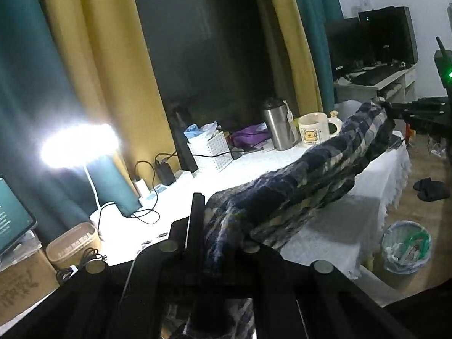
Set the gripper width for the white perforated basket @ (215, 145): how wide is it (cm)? about 12.0 centimeters
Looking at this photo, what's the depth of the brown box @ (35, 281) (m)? about 0.365 meters
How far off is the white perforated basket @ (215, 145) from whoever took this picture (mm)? about 752 millimeters
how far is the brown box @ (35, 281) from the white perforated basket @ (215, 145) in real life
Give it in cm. about 66.3 centimeters
